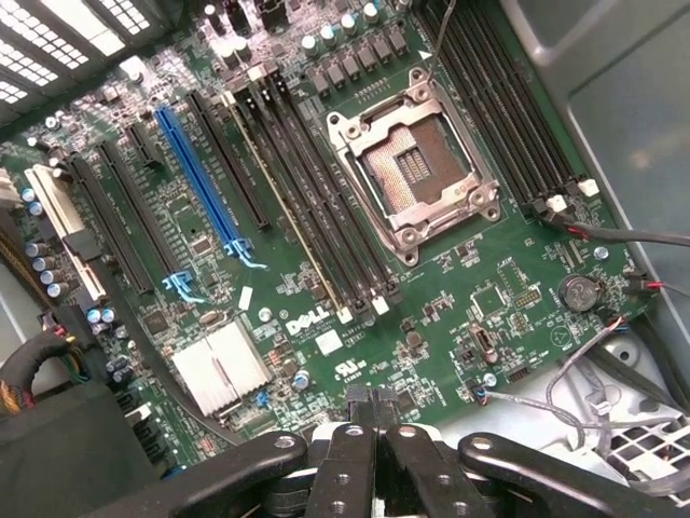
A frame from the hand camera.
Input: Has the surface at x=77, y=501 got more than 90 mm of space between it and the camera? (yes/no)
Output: yes
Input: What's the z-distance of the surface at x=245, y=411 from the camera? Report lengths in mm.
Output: 261 mm
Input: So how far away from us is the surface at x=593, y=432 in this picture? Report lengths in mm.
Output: 267 mm
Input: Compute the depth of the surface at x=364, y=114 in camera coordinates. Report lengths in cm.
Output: 25.2 cm
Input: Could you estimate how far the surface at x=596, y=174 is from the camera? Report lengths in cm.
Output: 25.0 cm
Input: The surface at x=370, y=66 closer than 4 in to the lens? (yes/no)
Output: no
